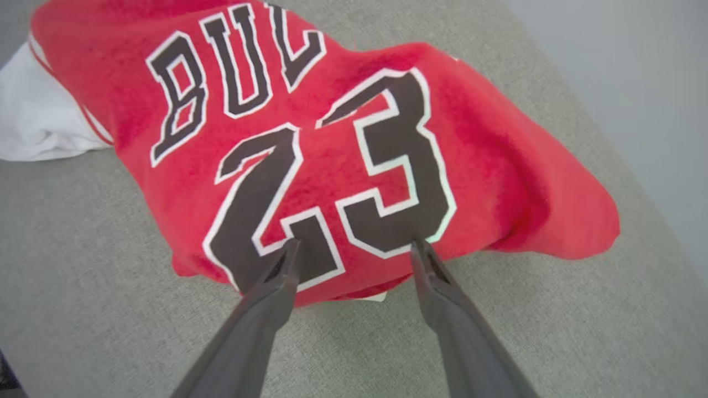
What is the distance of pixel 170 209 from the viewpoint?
111 millimetres

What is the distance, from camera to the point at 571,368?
180 millimetres

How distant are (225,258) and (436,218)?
0.079m

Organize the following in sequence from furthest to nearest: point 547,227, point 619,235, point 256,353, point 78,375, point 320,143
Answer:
point 619,235, point 78,375, point 547,227, point 320,143, point 256,353

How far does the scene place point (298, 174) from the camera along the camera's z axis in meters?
0.095

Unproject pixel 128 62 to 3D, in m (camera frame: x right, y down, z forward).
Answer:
(-0.110, -0.067, 0.130)

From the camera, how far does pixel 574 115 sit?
0.817 feet

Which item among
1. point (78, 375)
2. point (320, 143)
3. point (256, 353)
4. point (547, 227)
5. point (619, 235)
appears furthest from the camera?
point (619, 235)

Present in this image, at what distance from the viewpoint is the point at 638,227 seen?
9.02 inches

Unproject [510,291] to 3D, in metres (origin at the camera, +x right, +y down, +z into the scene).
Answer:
(0.109, 0.063, 0.184)

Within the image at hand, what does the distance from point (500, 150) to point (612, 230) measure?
0.096 metres

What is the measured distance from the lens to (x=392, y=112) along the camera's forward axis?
95mm

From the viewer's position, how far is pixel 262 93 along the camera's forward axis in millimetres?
125

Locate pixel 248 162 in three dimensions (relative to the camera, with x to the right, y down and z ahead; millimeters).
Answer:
(-39, -13, 102)

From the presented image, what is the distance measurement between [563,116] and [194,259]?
30.6 centimetres

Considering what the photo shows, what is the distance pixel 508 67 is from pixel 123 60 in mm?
283

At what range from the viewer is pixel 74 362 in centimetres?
14.7

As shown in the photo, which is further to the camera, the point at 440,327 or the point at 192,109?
the point at 192,109

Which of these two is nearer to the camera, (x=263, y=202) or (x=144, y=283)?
(x=263, y=202)

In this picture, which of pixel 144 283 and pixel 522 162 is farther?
pixel 144 283

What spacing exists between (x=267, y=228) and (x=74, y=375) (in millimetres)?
166

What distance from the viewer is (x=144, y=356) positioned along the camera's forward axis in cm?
15.0

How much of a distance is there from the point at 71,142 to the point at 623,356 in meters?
0.413
